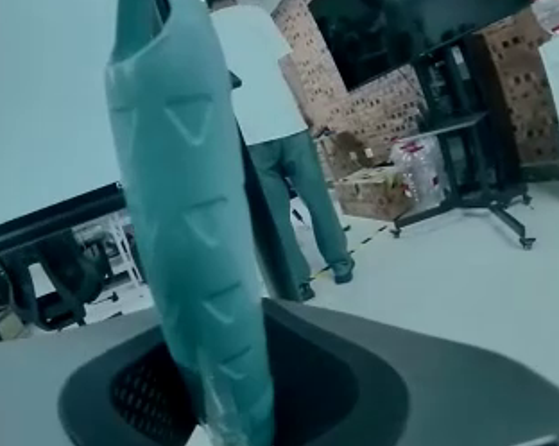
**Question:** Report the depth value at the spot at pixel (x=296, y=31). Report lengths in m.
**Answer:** 2.605m

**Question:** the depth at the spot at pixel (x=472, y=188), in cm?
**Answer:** 162.9cm

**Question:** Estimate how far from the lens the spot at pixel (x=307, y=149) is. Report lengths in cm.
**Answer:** 127.5cm

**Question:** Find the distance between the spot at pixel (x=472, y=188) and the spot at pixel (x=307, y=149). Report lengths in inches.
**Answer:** 47.6in

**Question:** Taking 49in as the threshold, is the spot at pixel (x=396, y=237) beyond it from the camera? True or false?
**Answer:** true

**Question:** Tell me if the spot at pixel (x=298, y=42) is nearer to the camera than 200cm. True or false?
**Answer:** false

